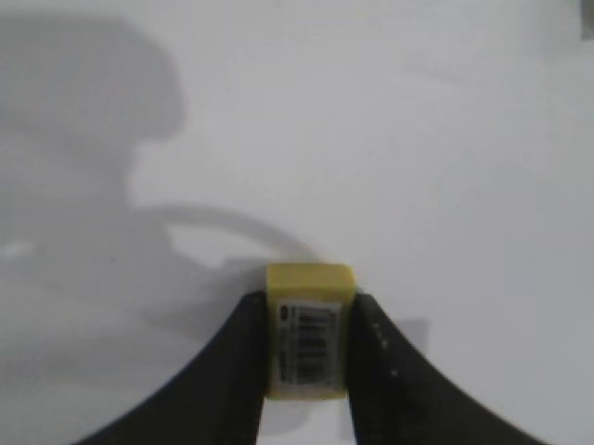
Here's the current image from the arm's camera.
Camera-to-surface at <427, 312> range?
12.3 centimeters.

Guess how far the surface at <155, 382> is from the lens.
12.3 centimeters.

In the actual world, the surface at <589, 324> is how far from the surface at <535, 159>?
5.3 centimeters.

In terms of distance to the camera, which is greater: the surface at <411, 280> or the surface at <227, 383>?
The surface at <411, 280>.

